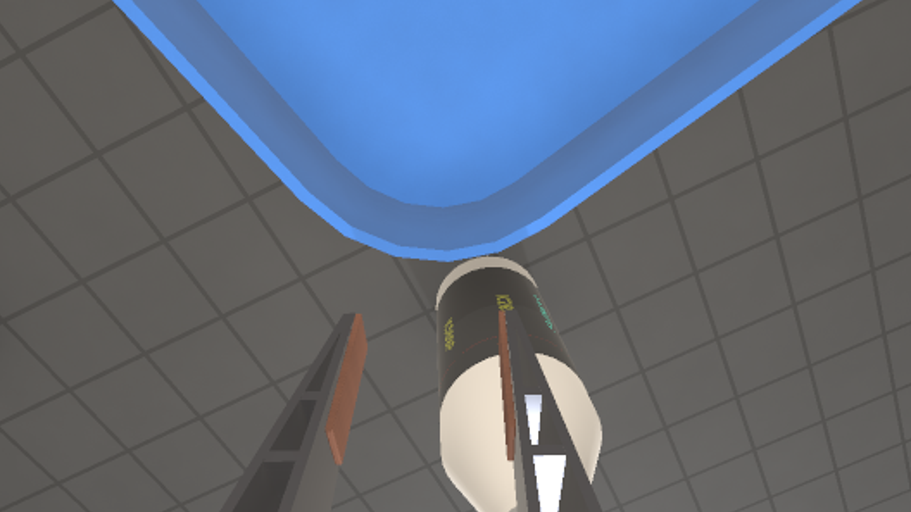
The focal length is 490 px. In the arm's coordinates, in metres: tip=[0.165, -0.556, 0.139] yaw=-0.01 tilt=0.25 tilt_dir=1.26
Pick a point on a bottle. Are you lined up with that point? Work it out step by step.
Bottle: at (480, 399)
Going straight down, the gripper lands at: (429, 182)
Offset right in the image: about 0.014 m
Offset up in the image: about -0.050 m
Image right, in the arm's axes = (cos(yaw), sin(yaw)) = (cos(-0.01), sin(-0.01)) = (1.000, -0.010)
Image up, in the arm's axes = (-sin(yaw), cos(yaw)) = (0.010, 1.000)
Move = offset right * image right + offset up * image up = 0.014 * (1.000, -0.010) + (-0.050) * (0.010, 1.000) = (0.013, -0.050) m
New position = tip + move = (0.165, -0.556) + (0.013, -0.050) = (0.178, -0.606) m
Distance to move = sqrt(0.013^2 + (-0.050)^2) = 0.052 m
Lined up (within 0.02 m)? 0.052 >= 0.02, so no
